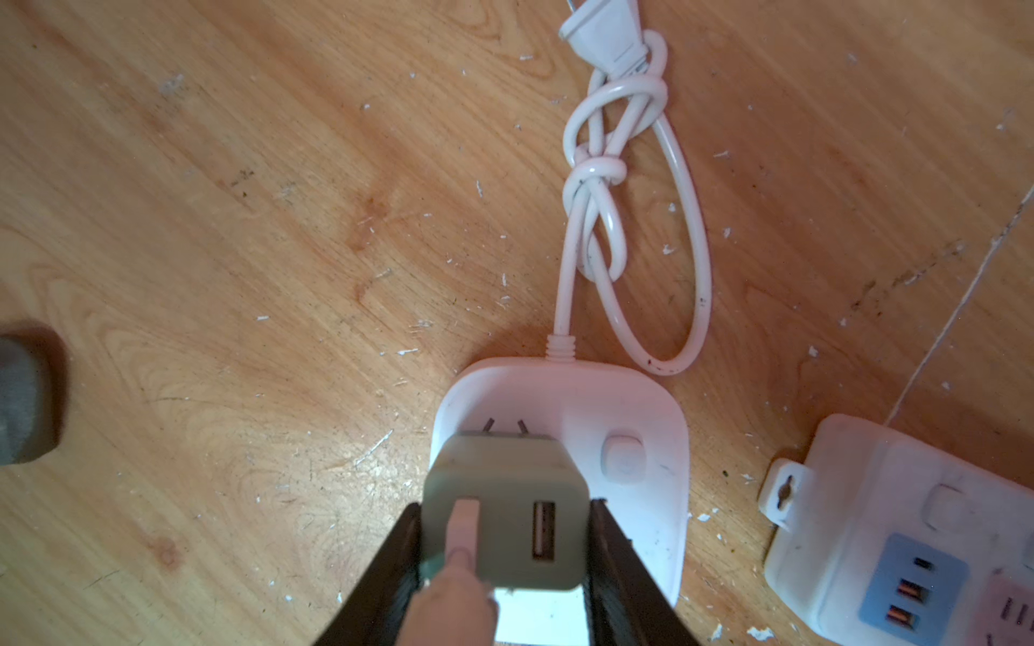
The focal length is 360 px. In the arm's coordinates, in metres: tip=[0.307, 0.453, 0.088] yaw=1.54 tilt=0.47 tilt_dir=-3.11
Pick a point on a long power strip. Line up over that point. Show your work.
Long power strip: at (899, 561)
Where the gripper would land: (500, 518)
Gap right in the image ≈ 0.148 m
Gap up in the image ≈ -0.036 m
Image right, in the arm's axes = (cos(yaw), sin(yaw)) = (cos(1.54), sin(1.54)) = (0.031, 1.000)
Image up, in the arm's axes = (-sin(yaw), cos(yaw)) = (-1.000, 0.031)
Move = gap right × image right + gap up × image up = 0.148 × (0.031, 1.000) + (-0.036) × (-1.000, 0.031) = (0.041, 0.147) m
Target = tip + move = (0.307, 0.453) + (0.041, 0.147) = (0.348, 0.600) m
Length of the move = √(0.041² + 0.147²) = 0.153 m
Lined up to begin with (within 0.02 m)? 0.153 ≥ 0.02, so no
